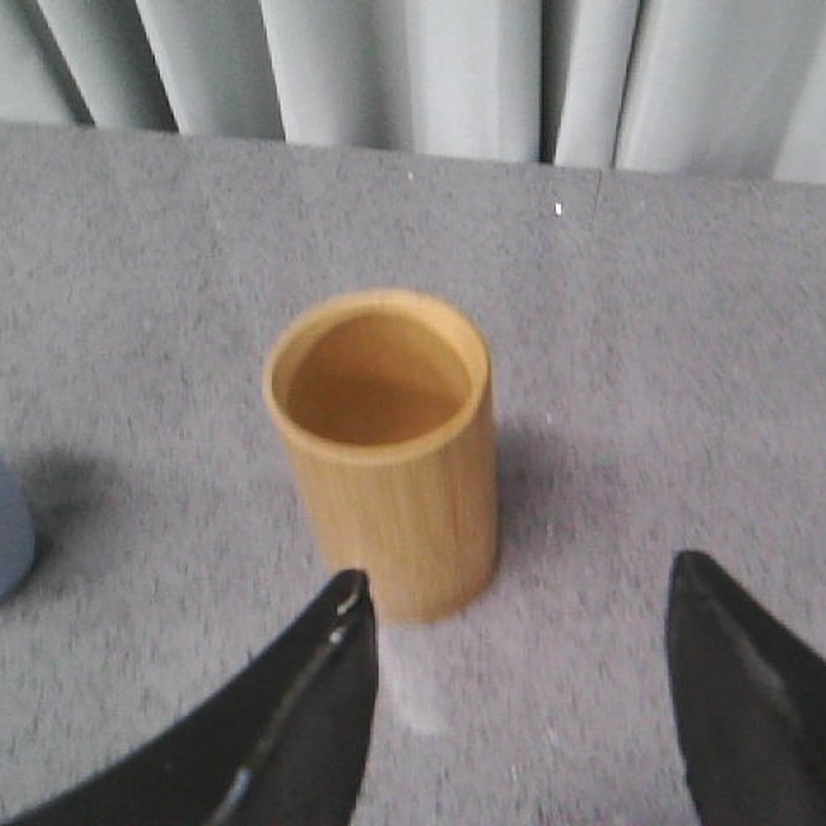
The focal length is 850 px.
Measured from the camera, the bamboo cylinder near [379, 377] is 34.3 cm away.
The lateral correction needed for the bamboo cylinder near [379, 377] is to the left.
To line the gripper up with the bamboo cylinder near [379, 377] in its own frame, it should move 5.9 cm to the left and 4.4 cm down.
